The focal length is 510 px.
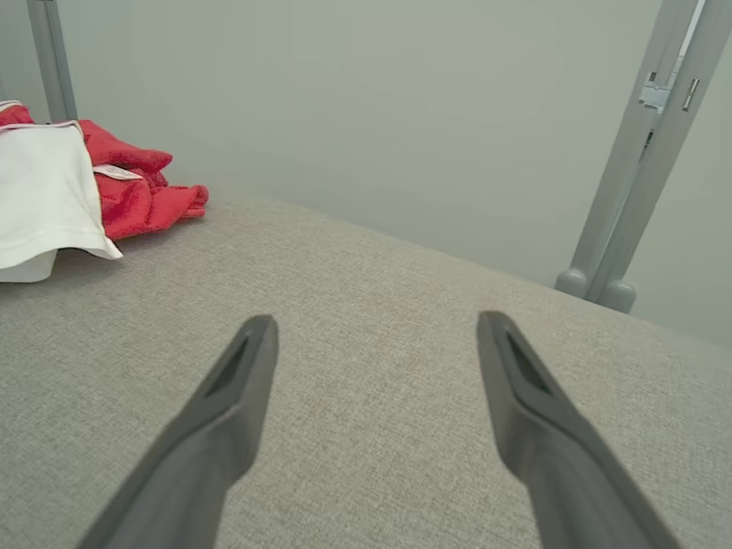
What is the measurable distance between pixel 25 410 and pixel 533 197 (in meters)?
0.58

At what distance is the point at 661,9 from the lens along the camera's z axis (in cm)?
51.5

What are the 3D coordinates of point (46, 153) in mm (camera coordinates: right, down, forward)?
(-211, -80, 329)

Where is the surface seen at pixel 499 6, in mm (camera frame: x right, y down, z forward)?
(150, -301, 575)

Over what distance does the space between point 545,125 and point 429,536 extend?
525 mm

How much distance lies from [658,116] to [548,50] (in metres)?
0.14

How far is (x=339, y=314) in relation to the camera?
31.9 centimetres

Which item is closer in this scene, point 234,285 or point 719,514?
point 719,514

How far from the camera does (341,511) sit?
0.21m

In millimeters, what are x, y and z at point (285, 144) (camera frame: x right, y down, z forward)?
(-121, -196, 767)

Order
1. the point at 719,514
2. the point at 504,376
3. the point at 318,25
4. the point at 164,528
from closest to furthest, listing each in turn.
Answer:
1. the point at 164,528
2. the point at 504,376
3. the point at 719,514
4. the point at 318,25

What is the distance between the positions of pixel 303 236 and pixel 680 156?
0.43 m

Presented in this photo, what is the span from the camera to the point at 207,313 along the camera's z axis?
0.31 metres

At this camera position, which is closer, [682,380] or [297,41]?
[682,380]

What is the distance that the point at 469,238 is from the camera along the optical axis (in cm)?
70.3

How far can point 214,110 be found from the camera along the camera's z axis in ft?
2.62

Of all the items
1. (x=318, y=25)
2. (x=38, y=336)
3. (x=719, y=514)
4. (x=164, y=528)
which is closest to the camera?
(x=164, y=528)

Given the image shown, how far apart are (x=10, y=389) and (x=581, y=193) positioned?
595mm

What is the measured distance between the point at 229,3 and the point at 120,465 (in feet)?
2.26

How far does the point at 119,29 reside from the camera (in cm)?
81.3

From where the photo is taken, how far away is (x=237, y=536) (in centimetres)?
19.5

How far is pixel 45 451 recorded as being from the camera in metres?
0.21

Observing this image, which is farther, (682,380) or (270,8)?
(270,8)
